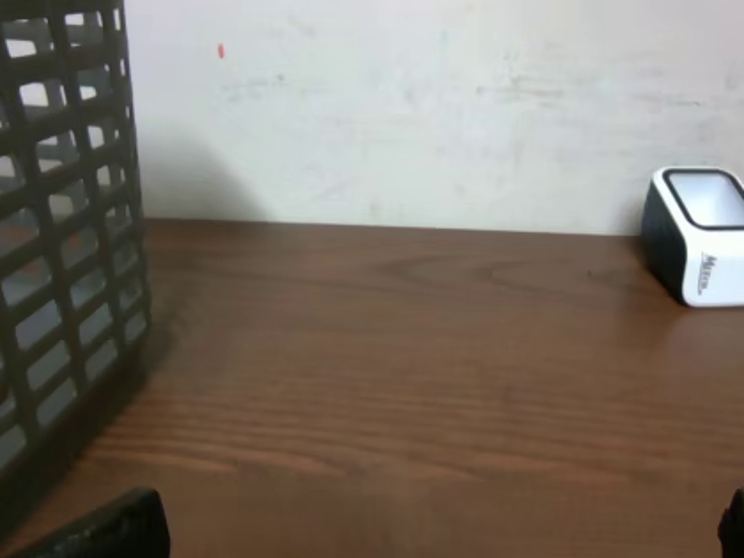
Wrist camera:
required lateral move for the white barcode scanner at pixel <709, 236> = right
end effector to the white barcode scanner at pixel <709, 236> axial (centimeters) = 38
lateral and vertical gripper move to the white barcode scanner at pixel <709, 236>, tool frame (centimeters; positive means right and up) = 22, -7
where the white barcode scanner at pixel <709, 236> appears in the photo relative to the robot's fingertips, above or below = above
